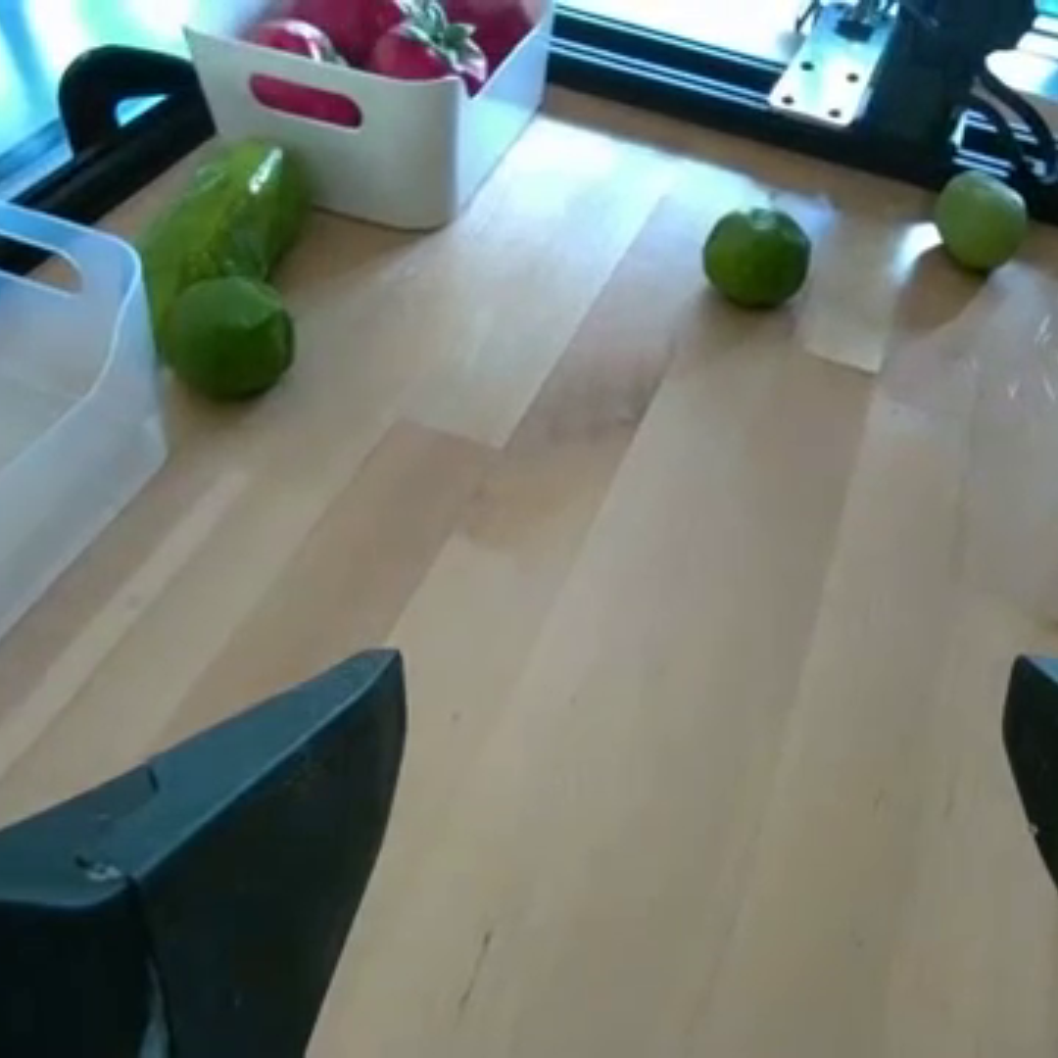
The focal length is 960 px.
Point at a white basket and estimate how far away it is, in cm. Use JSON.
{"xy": [398, 166], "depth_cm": 46.3}
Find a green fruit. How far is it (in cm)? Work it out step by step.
Location: (759, 251)
Edge pixels: (703, 258), (809, 258)
Size in the image = 809 - 703 = 106 px
True size ≈ 5.1 cm
Depth = focal length × true size / size in the image = 960 × 5.1 / 106 = 46.2 cm
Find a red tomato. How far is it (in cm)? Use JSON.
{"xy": [339, 113], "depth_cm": 44.6}
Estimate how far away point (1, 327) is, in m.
0.388
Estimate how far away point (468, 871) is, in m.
0.288
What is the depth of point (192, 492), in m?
0.365
